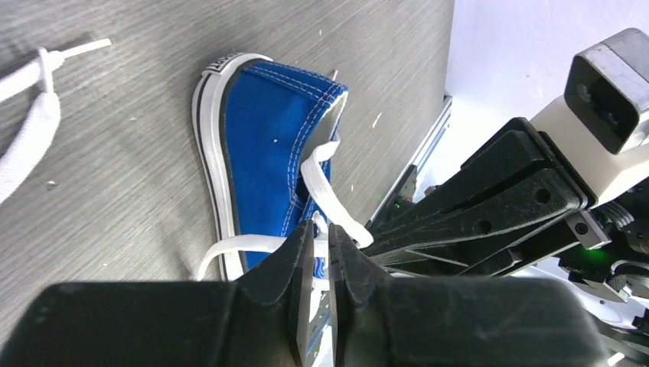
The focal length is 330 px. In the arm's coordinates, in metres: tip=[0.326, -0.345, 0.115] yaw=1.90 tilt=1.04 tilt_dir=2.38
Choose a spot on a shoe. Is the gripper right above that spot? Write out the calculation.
Shoe: pixel (266, 106)
Spot straight below the gripper: (183, 174)
Error right in the picture ~ 0.022 m
Error up in the picture ~ 0.043 m
Picture right, in the arm's axes = (cos(yaw), sin(yaw)) = (cos(1.90), sin(1.90)) = (-0.323, 0.946)
Picture up, in the arm's axes = (-sin(yaw), cos(yaw)) = (-0.946, -0.323)
Move = error right * picture right + error up * picture up = 0.022 * (-0.323, 0.946) + 0.043 * (-0.946, -0.323) = (-0.048, 0.007) m
Target = tip + move = (0.326, -0.345) + (-0.048, 0.007) = (0.278, -0.338) m
Length of the move = sqrt((-0.048)**2 + 0.007**2) = 0.049 m
Lined up (within 0.02 m)? 0.049 >= 0.02, so no
